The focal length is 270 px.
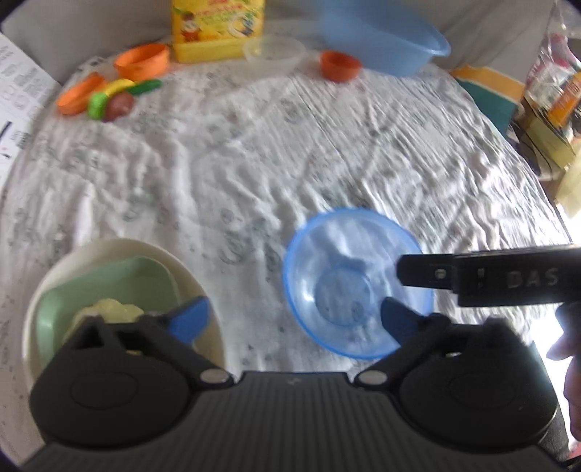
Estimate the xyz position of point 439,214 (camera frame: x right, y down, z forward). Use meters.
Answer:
(0.157, -0.020, 0.259)

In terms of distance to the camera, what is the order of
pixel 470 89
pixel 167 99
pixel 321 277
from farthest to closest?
pixel 470 89 > pixel 167 99 > pixel 321 277

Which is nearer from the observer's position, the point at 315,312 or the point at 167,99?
the point at 315,312

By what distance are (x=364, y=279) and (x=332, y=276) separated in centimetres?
2.7

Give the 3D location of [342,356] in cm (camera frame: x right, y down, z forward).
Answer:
(3.5, 8.9, 17.7)

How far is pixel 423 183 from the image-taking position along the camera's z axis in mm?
277

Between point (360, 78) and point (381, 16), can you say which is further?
point (381, 16)

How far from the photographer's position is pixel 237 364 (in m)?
0.168

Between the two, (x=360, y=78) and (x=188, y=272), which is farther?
(x=360, y=78)

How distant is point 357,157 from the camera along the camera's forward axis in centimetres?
28.6

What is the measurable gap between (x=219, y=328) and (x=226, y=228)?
8.8 centimetres

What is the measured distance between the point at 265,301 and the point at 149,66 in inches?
14.88

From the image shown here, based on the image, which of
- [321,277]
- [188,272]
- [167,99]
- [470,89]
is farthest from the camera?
[470,89]

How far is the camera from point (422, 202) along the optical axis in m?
0.265

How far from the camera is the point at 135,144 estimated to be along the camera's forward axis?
260mm

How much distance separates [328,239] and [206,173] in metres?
0.139

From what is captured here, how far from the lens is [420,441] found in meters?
0.037

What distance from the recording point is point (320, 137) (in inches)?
11.65

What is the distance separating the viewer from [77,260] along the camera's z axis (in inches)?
6.76

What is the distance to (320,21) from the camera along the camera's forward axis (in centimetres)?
44.1

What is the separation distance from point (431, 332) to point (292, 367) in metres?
0.120

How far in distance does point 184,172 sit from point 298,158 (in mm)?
117

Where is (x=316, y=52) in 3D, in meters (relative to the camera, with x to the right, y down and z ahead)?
(0.044, -0.328, 0.409)
